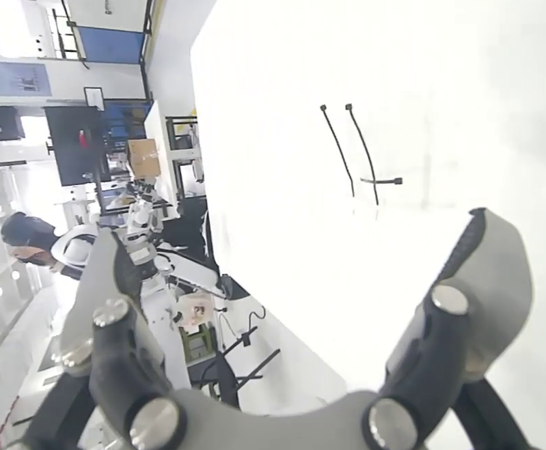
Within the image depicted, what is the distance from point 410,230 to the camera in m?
0.256

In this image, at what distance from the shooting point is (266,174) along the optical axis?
0.503 m

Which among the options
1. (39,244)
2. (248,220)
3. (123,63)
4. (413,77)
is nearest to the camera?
(413,77)

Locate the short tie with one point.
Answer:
[383, 181]

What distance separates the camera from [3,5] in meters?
4.615

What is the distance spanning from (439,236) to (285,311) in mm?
334

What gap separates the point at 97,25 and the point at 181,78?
174.0 cm

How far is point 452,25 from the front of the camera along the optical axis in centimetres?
19.8

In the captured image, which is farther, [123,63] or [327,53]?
[123,63]

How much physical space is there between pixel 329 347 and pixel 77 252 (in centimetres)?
169.8

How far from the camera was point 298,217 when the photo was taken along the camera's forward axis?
0.430m

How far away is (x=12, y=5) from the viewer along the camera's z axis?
15.271 feet

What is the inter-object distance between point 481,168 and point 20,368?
7.185 meters

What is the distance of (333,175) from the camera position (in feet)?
1.119

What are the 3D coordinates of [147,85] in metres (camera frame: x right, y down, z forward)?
(-2.090, -2.408, 5.236)

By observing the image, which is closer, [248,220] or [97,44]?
[248,220]

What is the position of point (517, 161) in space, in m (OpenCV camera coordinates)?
(0.148, -0.039, 0.176)

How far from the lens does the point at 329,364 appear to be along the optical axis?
1.349 ft
